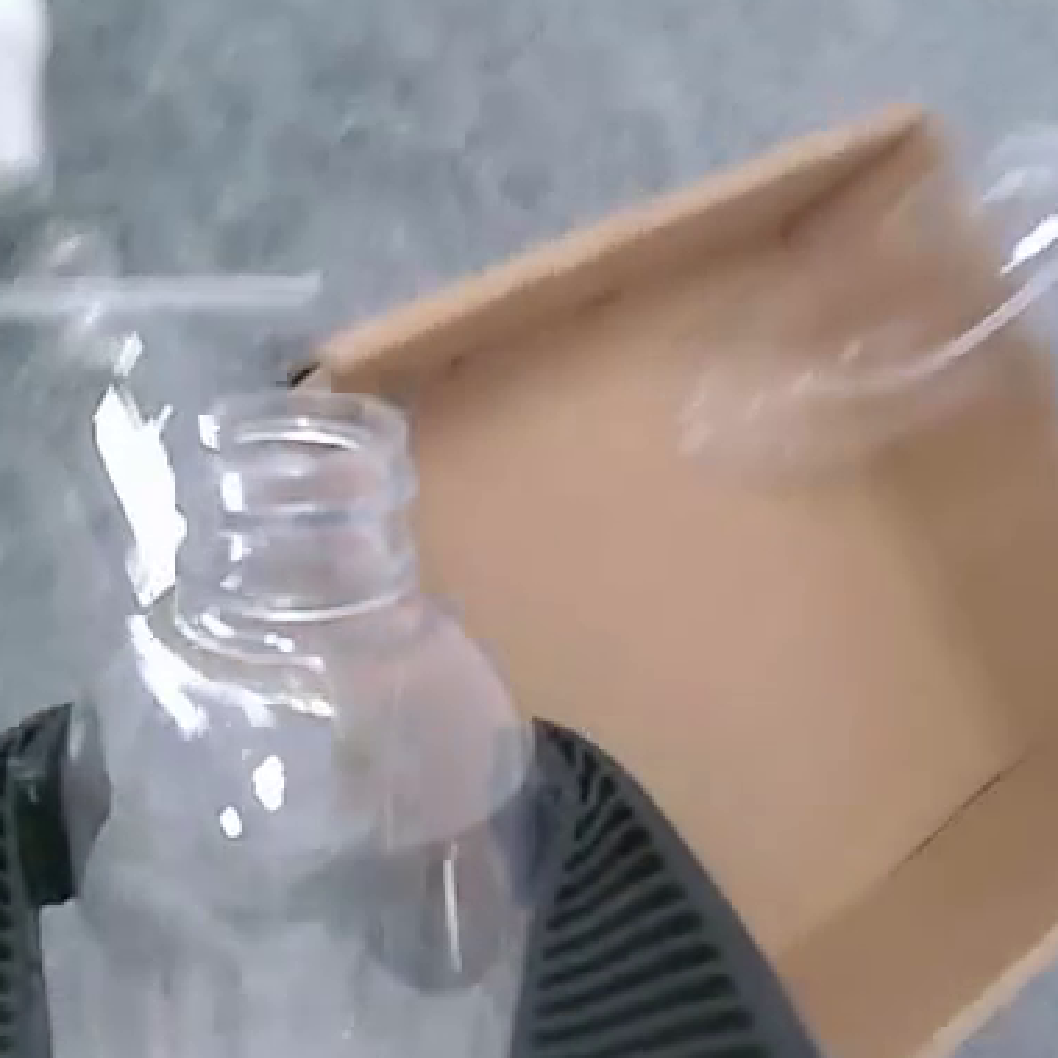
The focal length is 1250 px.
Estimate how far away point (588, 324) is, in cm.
30.6
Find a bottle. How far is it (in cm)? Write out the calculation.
Position in the image: (304, 811)
Opposite edges: (68, 804), (530, 804)
Span in the image = 530 - 68 = 462 px
Real span: about 4.4 cm
Distance = focal length * real span / span in the image = 1250 * 4.4 / 462 = 11.9 cm
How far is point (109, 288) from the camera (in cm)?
24.1
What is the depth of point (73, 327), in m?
0.24
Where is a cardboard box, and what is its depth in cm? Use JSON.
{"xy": [892, 680], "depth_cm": 32.5}
